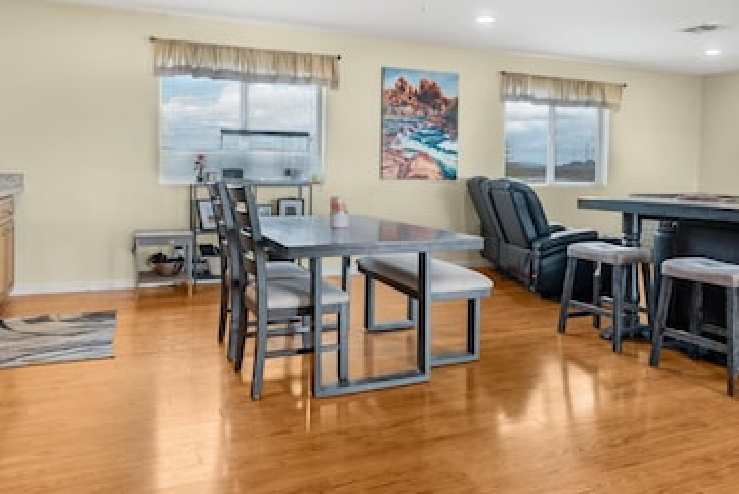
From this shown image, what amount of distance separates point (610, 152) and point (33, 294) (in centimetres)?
626

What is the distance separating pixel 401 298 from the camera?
5298 mm

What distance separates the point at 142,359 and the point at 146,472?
4.58 feet

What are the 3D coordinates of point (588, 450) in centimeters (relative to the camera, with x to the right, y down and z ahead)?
(86, 79, 254)

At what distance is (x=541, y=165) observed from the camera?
7318 mm

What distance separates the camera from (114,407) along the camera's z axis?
3065mm

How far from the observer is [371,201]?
6.49 metres

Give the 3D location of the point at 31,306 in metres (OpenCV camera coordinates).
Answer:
(-2.51, 0.42, 5.06)

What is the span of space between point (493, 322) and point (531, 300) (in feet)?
3.03

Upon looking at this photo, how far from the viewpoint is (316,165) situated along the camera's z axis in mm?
6246

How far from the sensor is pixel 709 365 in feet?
11.8

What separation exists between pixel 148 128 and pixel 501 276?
3608 mm

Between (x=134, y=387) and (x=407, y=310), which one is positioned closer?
(x=134, y=387)

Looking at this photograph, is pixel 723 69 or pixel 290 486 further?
pixel 723 69

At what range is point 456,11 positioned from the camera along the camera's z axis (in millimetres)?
5113

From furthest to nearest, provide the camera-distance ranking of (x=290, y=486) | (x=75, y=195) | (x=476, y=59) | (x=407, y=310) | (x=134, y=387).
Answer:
(x=476, y=59), (x=75, y=195), (x=407, y=310), (x=134, y=387), (x=290, y=486)

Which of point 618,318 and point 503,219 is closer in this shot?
point 618,318

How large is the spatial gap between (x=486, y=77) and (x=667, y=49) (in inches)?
75.8

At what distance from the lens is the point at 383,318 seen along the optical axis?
15.1 ft

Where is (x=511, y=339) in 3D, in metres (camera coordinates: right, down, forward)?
(0.93, 0.58, 4.16)

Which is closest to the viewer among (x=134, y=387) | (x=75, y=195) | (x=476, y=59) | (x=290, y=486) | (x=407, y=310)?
(x=290, y=486)

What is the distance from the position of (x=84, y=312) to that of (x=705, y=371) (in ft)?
13.6

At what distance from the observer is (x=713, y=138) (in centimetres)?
787
